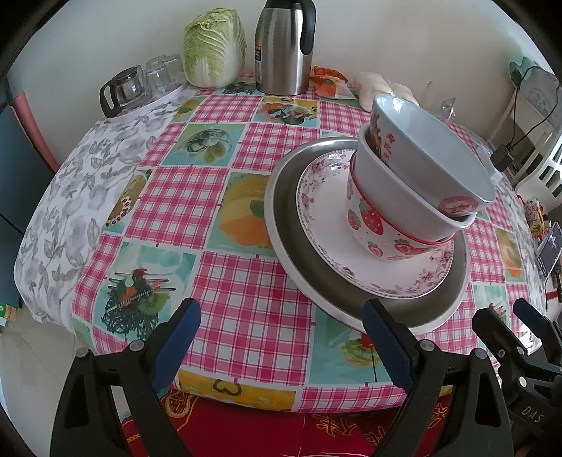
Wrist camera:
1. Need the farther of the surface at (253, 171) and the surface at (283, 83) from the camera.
From the camera's viewpoint, the farther of the surface at (253, 171) and the surface at (283, 83) is the surface at (283, 83).
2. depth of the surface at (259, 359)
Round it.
Looking through the camera, the surface at (259, 359) is about 0.17 metres away.
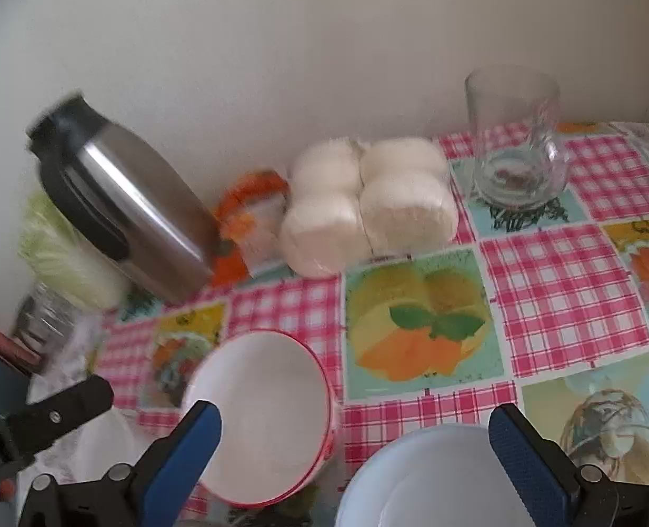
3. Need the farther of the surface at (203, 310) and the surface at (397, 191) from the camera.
From the camera's viewpoint, the farther of the surface at (203, 310) and the surface at (397, 191) is the surface at (203, 310).
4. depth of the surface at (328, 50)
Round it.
Looking through the camera, the surface at (328, 50) is about 0.32 metres away.
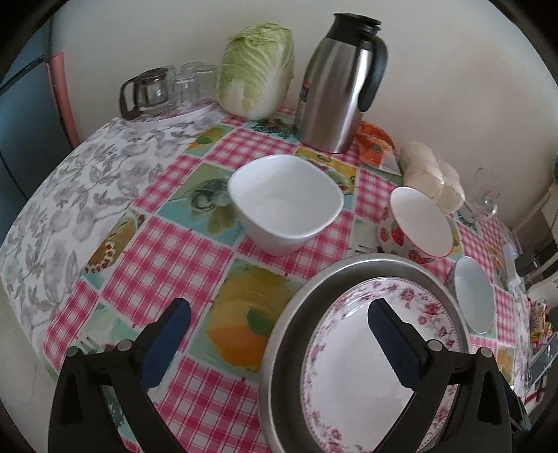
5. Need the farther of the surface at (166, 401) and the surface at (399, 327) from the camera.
From the camera's viewpoint, the farther of the surface at (166, 401) and the surface at (399, 327) is the surface at (166, 401).
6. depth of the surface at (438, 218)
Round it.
Looking through the camera, the surface at (438, 218) is about 0.25 metres away.
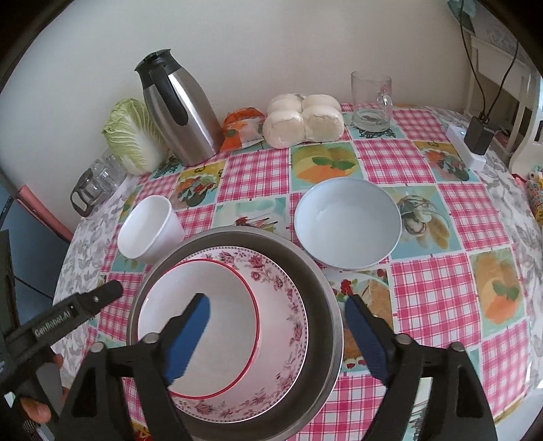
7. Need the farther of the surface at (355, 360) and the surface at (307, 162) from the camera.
From the camera's viewpoint, the farther of the surface at (355, 360) and the surface at (307, 162) is the surface at (307, 162).
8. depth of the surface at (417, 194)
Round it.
Looking through the camera, the surface at (417, 194) is about 0.26 metres away.
